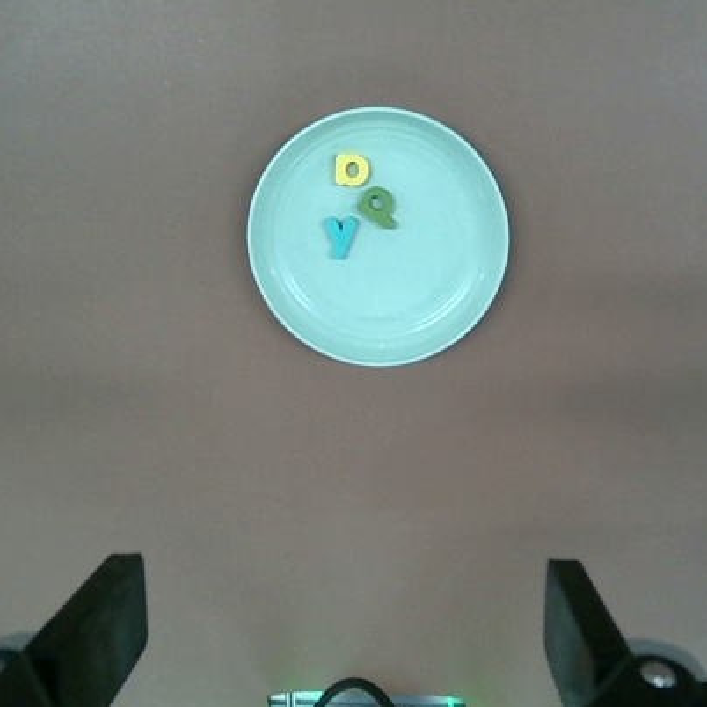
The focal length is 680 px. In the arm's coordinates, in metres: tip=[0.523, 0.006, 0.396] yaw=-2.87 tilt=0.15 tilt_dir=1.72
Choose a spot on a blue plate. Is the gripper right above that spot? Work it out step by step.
Blue plate: pixel (366, 292)
Spot straight below the gripper: (387, 269)
Gap right in the picture ≈ -0.017 m
Gap up in the picture ≈ -0.019 m
Picture right, in the arm's axes = (cos(yaw), sin(yaw)) = (cos(-2.87), sin(-2.87)) = (-0.963, -0.268)
Picture up, in the arm's axes = (-sin(yaw), cos(yaw)) = (0.268, -0.963)
Move = gap right · picture right + gap up · picture up = -0.017 · (-0.963, -0.268) + (-0.019) · (0.268, -0.963) = (0.011, 0.023) m
New position = tip + move = (0.523, 0.006) + (0.011, 0.023) = (0.534, 0.029) m
Distance to move = √(0.011² + 0.023²) = 0.025 m
Lined up (within 0.02 m)? 0.025 ≥ 0.02, so no
